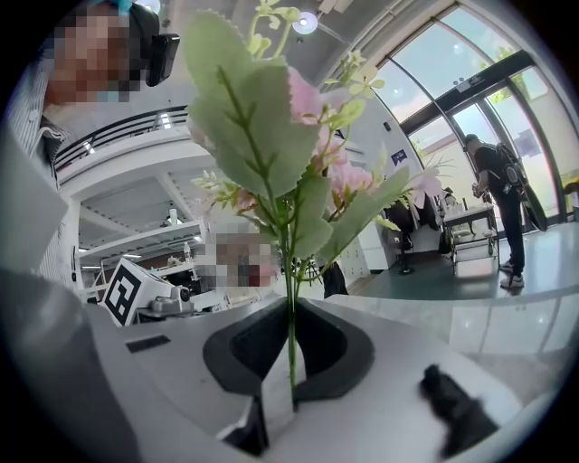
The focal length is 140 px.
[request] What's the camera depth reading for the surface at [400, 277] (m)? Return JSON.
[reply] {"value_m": 1.93}
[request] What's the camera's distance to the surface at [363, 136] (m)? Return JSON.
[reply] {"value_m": 2.68}
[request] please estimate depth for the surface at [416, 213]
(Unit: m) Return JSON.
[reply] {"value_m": 1.81}
